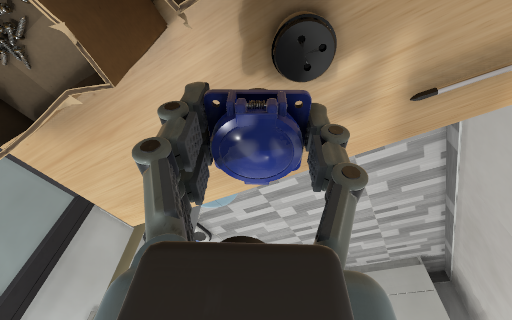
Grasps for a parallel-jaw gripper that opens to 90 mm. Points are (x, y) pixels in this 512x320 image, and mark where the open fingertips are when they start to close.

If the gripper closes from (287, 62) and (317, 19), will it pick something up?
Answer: No

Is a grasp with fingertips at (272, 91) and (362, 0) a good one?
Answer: Yes

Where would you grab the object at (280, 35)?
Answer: [[259, 61], [348, 20]]

